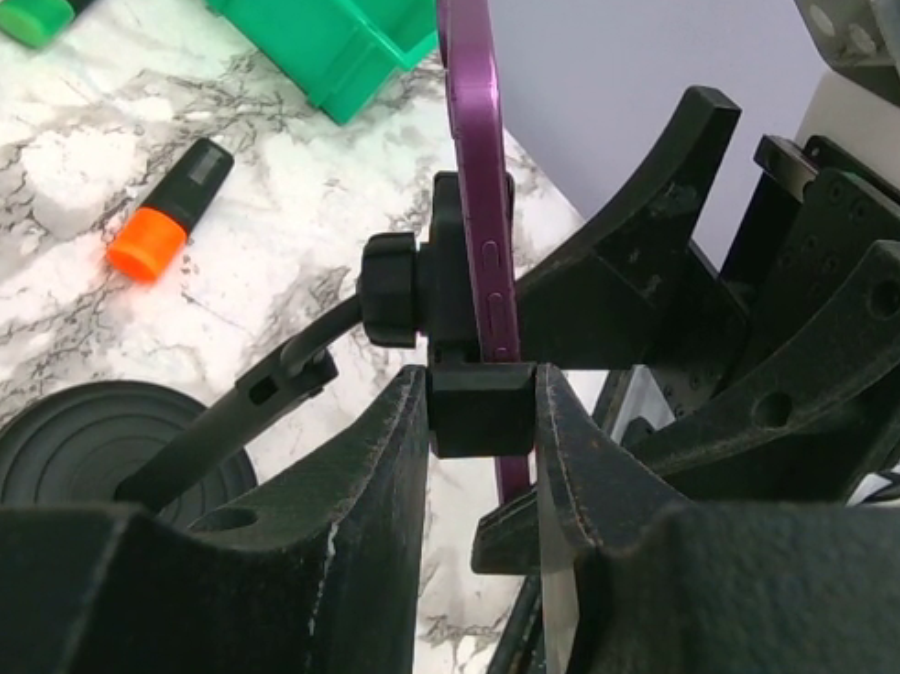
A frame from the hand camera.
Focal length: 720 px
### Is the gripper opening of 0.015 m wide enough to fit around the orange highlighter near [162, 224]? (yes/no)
No.

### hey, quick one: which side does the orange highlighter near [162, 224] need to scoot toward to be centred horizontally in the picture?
Right.

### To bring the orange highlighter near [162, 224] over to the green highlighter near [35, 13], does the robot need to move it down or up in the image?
Up.

